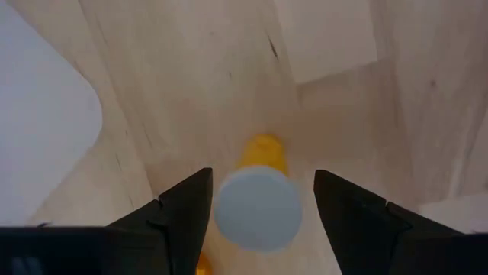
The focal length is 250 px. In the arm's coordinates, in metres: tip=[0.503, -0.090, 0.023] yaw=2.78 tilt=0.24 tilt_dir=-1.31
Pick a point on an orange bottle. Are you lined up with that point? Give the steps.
Orange bottle: at (256, 200)
Going straight down, the gripper lands at: (268, 182)
Gap right in the picture: about -0.002 m
Gap up in the picture: about 0.005 m (measured parallel to the ground, though from here the point appears below the landing spot)
Picture right, in the arm's axes = (cos(yaw), sin(yaw)) = (cos(2.78), sin(2.78)) = (-0.935, 0.354)
Picture up, in the arm's axes = (-sin(yaw), cos(yaw)) = (-0.354, -0.935)
Move = gap right * picture right + gap up * picture up = -0.002 * (-0.935, 0.354) + 0.005 * (-0.354, -0.935) = (0.000, -0.005) m
Target = tip + move = (0.503, -0.090) + (0.000, -0.005) = (0.503, -0.095) m
Distance to move = sqrt(0.000^2 + (-0.005)^2) = 0.005 m
Lined up (within 0.02 m)? 0.005 < 0.02, so yes
